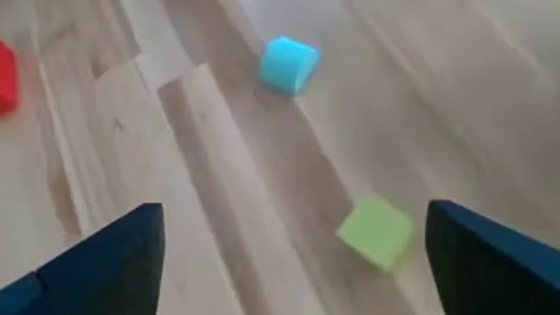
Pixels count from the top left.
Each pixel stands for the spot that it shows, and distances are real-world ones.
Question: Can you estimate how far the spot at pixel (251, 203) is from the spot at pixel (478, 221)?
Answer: It's about 259 mm.

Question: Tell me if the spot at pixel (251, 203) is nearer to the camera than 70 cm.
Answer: Yes

